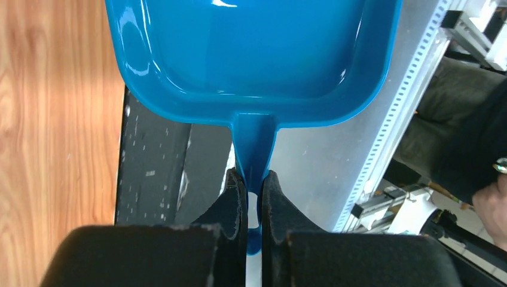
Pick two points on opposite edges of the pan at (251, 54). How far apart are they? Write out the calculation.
True size ≈ 10.6 cm
Edges: (135, 96), (375, 96)
Size in the image = 375 - 135 = 240 px
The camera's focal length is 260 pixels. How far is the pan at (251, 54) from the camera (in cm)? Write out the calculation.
Distance = focal length · true size / size in the image = 260 · 10.6 / 240 = 11.5 cm
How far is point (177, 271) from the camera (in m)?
0.030
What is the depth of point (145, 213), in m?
0.284
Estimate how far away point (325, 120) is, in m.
0.120
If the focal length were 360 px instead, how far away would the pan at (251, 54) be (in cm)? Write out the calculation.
Distance = focal length · true size / size in the image = 360 · 10.6 / 240 = 15.9 cm
